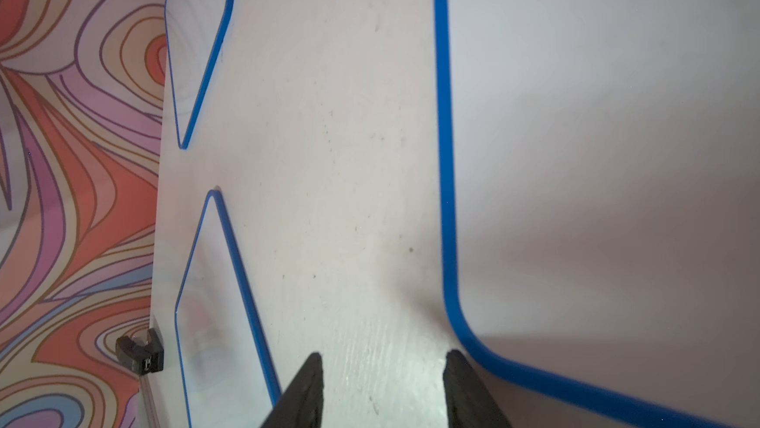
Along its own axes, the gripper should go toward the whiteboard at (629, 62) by 0.059 m to the right and 0.084 m up.
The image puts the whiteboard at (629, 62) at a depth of 0.072 m.
